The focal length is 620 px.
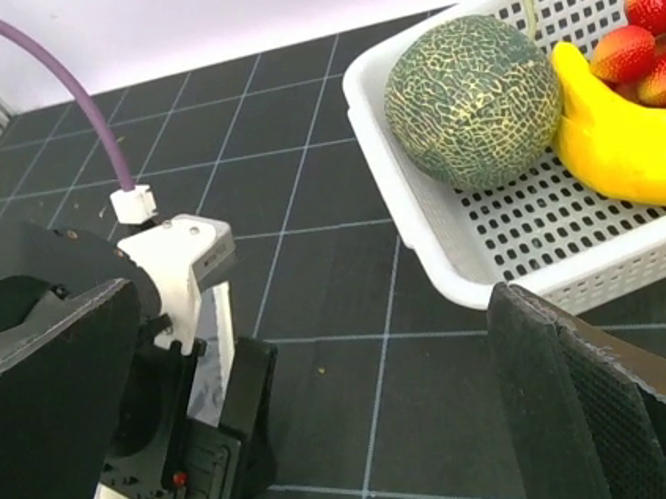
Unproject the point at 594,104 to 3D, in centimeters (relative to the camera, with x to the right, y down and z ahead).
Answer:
(16.7, -9.3, 39.1)

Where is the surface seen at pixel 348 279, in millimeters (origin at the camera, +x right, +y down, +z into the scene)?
(12, 23, 481)

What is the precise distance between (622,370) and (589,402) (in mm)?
11

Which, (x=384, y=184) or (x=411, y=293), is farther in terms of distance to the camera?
(x=411, y=293)

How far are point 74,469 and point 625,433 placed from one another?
9.3 centimetres

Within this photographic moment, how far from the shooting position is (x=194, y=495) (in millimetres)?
330

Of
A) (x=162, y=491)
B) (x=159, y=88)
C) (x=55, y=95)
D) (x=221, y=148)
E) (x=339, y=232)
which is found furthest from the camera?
(x=55, y=95)

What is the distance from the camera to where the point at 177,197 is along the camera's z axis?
0.630 meters

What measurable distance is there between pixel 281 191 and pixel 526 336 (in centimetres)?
46.7

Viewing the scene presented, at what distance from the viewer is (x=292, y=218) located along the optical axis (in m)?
0.548

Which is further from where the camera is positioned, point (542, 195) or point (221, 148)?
point (221, 148)

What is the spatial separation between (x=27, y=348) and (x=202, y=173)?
1.830ft

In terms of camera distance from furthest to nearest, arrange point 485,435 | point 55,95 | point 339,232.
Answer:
point 55,95 → point 339,232 → point 485,435

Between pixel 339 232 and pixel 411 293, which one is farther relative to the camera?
pixel 339 232

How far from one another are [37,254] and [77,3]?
2.181 ft

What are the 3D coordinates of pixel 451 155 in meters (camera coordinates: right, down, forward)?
(0.076, -0.061, 0.398)

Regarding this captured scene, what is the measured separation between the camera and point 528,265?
0.422 metres

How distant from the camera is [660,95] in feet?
1.309

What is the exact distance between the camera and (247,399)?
1.074 ft

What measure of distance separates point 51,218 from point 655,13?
62.1cm

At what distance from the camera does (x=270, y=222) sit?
554 mm

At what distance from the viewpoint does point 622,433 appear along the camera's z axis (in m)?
0.087

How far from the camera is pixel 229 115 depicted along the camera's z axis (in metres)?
0.688
